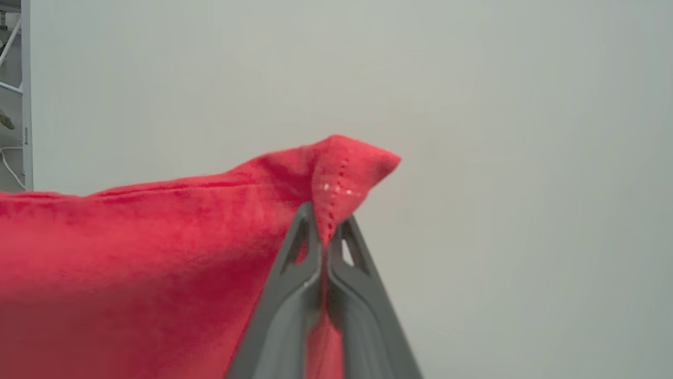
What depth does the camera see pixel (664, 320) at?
39.2 centimeters.
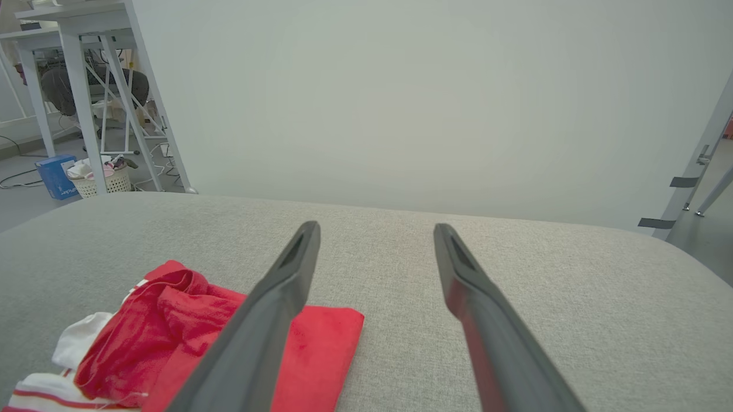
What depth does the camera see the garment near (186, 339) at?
21.0 centimeters.
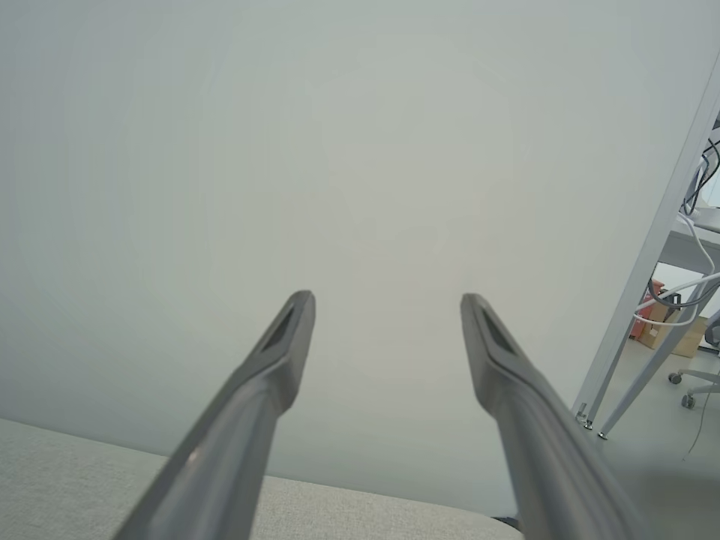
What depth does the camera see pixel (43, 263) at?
50.1 centimeters.
